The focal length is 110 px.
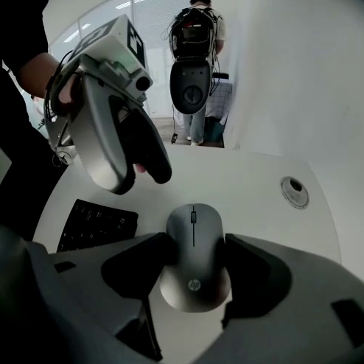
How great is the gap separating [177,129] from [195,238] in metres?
1.65

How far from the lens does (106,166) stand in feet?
0.20

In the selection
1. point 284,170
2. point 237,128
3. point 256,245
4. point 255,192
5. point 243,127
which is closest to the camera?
point 256,245

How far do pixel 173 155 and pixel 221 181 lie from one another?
0.326 ft

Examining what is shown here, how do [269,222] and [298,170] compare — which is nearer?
[269,222]

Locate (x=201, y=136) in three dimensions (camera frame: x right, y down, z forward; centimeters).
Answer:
(21.4, -51.6, 119.5)

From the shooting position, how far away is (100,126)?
0.06m

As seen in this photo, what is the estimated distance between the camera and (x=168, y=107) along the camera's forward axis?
172.3 centimetres

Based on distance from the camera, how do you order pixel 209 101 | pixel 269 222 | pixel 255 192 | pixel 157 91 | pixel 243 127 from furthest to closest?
pixel 157 91 → pixel 209 101 → pixel 243 127 → pixel 255 192 → pixel 269 222

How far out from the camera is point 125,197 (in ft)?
0.54

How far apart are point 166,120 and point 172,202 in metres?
1.94

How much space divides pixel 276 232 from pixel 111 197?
0.821 feet

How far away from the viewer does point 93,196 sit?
6.71 inches

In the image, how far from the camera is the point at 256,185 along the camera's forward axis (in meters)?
0.16

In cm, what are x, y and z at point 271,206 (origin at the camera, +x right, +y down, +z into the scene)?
(13.4, 3.7, 13.5)

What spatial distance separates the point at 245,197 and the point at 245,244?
3.93 inches

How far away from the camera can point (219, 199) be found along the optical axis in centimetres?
15.1

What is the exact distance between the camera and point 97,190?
17.8 cm

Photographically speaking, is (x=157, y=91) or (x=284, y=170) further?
(x=157, y=91)

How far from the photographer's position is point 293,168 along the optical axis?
0.17 meters

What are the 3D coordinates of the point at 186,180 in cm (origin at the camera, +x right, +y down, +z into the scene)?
(0.7, -0.3, 17.4)

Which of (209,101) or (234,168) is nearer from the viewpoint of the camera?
(234,168)

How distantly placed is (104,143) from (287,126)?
45.7cm
